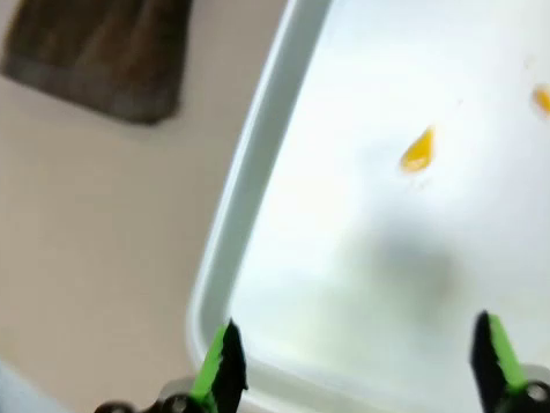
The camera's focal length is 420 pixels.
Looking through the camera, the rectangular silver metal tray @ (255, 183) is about 23.3 centimeters away.
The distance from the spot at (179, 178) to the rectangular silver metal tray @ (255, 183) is 5.1 centimeters.
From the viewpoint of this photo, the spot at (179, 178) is 25.2 centimeters away.
